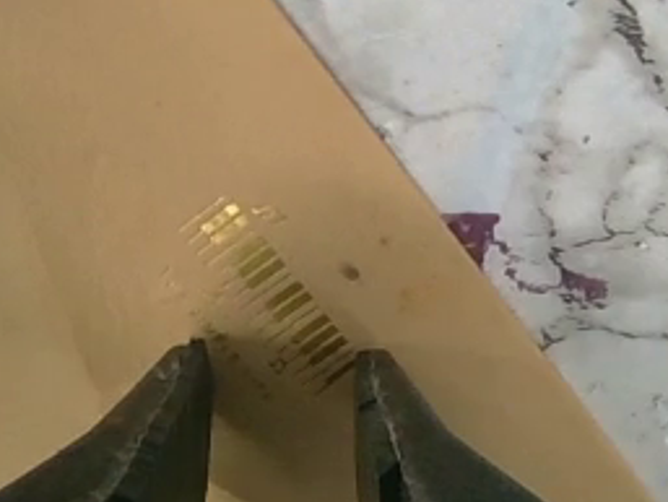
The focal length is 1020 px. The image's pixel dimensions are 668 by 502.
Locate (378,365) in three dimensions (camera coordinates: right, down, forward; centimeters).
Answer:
(0.6, 1.5, 13.8)

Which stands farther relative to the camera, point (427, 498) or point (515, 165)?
point (515, 165)

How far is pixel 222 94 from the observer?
0.462 feet

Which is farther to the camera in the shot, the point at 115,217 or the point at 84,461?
the point at 115,217

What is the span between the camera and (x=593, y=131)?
13.6 centimetres

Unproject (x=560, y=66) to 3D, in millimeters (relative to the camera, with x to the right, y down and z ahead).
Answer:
(30, -24, 134)

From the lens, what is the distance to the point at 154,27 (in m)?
0.139

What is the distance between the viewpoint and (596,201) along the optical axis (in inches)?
5.47

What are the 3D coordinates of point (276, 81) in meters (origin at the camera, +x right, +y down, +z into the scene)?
(-0.008, -0.023, 0.139)

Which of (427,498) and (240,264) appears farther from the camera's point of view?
(240,264)

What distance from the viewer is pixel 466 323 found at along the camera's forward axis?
0.479 feet

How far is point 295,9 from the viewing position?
0.449 feet

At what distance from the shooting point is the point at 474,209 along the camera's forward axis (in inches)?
5.59

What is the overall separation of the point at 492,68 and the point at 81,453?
7.2 cm

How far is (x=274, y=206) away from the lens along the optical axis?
0.475 feet

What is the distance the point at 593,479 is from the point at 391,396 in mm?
46

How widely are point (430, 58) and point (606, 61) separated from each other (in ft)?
0.075

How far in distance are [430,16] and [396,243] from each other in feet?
0.103

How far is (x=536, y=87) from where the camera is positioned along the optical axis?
0.135 meters

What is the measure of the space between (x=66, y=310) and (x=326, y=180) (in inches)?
1.79

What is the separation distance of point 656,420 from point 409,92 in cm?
5.9
